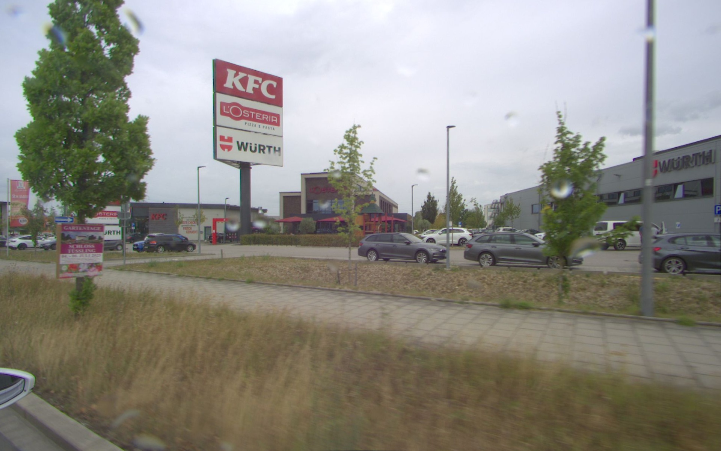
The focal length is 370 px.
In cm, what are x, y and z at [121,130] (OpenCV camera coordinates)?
(-396, -162, 610)

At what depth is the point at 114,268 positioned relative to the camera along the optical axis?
1502 centimetres

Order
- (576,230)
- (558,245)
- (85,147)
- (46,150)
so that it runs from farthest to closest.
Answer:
(558,245) → (576,230) → (85,147) → (46,150)

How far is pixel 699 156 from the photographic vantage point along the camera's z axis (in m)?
24.2

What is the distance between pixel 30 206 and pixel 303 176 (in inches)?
1211

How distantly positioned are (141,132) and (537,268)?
15.0 meters

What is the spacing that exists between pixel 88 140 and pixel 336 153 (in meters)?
8.79

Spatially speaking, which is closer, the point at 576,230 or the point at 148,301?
the point at 148,301

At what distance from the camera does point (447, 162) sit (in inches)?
622

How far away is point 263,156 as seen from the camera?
1718 inches

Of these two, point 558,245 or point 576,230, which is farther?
point 558,245

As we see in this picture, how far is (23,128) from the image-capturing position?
5.96 m

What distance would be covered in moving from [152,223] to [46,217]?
103 ft

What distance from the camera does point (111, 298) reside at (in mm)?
7851

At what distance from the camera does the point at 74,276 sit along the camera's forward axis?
6114 millimetres

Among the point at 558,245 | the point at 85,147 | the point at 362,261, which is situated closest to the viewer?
the point at 85,147

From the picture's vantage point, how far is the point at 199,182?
25.8 m

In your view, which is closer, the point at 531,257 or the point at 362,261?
the point at 531,257

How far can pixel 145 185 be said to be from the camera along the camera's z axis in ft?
22.4

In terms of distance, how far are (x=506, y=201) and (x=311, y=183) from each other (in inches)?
1073

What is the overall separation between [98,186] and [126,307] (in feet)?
7.44

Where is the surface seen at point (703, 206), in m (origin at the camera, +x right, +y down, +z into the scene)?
(22.36, -1.64, 24.05)

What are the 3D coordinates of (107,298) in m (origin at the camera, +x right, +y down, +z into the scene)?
(-5.40, 1.35, 7.86)
